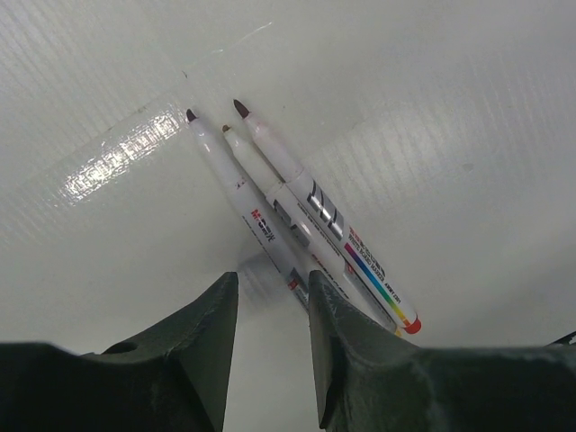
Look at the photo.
If I'm looking through this camera, how far away is the spot at pixel [174, 317] in cm? Answer in JSON. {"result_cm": 9.2}
depth of the spot at pixel [75, 345]
Measure in cm. Answer in JSON. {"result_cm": 16.0}
Please report the distance between the lens and the spot at pixel [110, 75]. Measure in cm. Answer in JSON. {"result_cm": 12.1}
